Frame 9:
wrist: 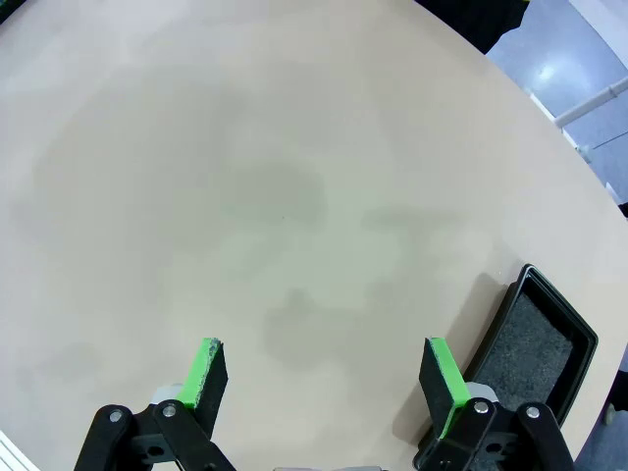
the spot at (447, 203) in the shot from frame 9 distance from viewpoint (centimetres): 28
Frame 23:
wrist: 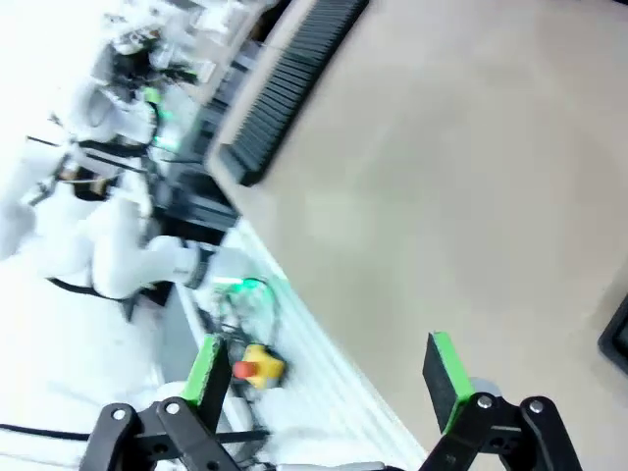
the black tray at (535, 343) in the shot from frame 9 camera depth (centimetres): 27
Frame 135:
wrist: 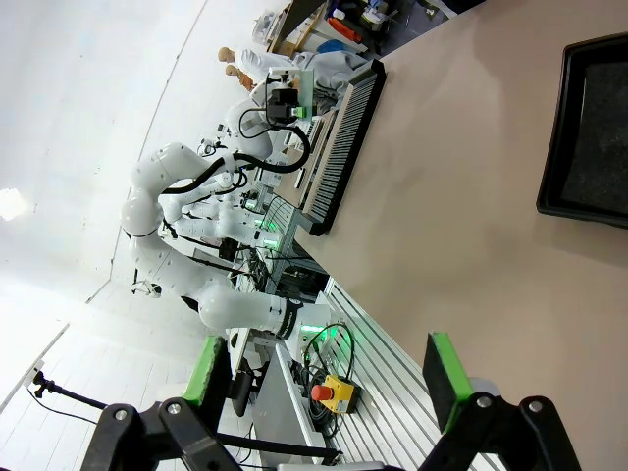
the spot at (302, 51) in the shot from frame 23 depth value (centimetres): 67
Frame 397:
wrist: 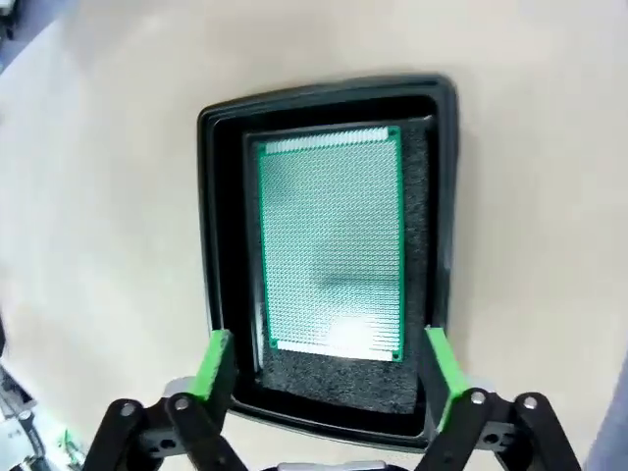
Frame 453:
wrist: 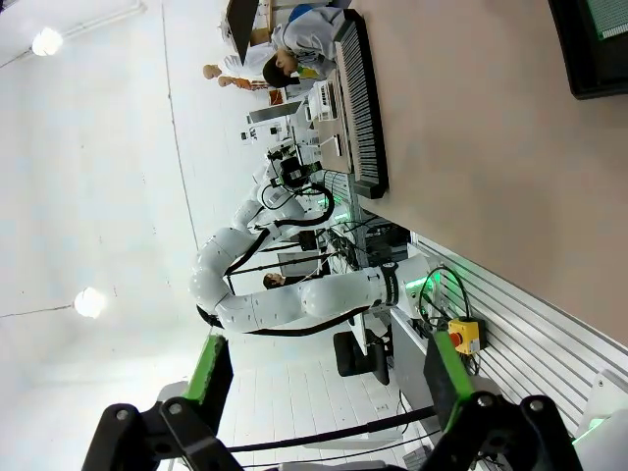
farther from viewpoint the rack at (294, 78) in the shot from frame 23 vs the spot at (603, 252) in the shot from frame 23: rack at (294, 78) in the shot from frame 23
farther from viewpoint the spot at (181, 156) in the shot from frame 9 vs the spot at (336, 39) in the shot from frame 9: spot at (336, 39) in the shot from frame 9
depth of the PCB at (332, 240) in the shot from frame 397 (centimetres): 19
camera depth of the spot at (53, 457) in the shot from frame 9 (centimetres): 19
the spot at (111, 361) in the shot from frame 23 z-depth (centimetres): 252
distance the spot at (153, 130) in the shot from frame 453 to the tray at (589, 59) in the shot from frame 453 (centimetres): 521
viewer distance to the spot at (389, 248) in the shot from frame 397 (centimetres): 18
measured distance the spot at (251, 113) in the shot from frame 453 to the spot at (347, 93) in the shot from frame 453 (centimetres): 158
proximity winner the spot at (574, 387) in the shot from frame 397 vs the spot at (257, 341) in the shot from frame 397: spot at (574, 387) in the shot from frame 397
